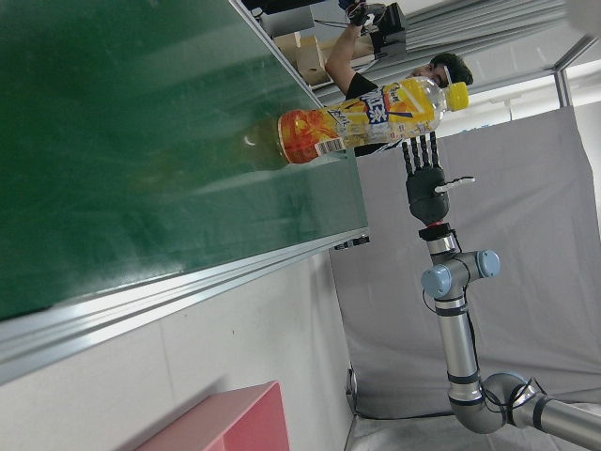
Input: What's the straight distance from the bottle at 377,116 over to the surface at 25,382?
Output: 442 mm
Input: Tell me by how much the surface at 278,421 is farther from the camera than the bottle at 377,116.
Output: 111 mm
Input: Can you estimate how far the surface at 278,421 is from the surface at 457,428?
Output: 1029 mm
Input: Camera distance of the surface at 457,428?
Output: 1415 mm
Input: Is the surface at 441,264 farther from the camera than the surface at 414,110, or is it the other way around?
Output: the surface at 441,264
